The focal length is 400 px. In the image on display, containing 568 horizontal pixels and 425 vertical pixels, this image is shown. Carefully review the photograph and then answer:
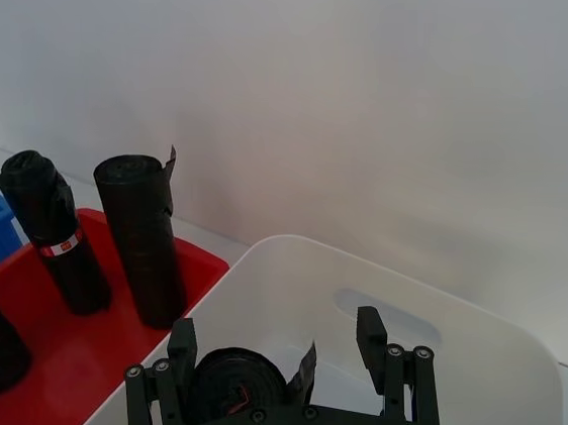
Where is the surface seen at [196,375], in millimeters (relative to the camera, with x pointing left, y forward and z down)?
(33, 150, 61)

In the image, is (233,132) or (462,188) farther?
(233,132)

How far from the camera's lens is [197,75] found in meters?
0.341

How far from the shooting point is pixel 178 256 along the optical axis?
34.2 cm

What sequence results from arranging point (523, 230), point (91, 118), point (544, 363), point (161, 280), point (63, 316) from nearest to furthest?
1. point (544, 363)
2. point (523, 230)
3. point (161, 280)
4. point (63, 316)
5. point (91, 118)

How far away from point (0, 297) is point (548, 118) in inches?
16.70

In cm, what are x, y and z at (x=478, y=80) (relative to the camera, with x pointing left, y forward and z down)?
(-11.9, 24.6, -8.1)

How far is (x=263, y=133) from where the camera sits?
1.144ft

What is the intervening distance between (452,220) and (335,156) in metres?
0.104

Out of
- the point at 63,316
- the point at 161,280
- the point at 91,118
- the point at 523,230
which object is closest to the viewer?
the point at 523,230

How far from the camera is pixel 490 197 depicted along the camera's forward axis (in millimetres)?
290

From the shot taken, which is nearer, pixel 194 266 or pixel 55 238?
pixel 55 238

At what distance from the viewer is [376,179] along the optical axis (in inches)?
12.78

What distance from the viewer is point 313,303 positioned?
31.9cm

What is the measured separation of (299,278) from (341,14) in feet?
0.624

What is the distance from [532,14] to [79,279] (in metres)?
0.371

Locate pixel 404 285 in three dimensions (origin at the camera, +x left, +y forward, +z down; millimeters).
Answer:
(-79, 267, 48)

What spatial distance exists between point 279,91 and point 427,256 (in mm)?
188

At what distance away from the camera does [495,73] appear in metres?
0.239

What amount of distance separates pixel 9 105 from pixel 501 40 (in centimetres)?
56.7

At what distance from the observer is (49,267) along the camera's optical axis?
322 millimetres

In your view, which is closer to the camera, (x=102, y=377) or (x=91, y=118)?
(x=102, y=377)

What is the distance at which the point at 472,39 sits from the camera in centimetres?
23.4
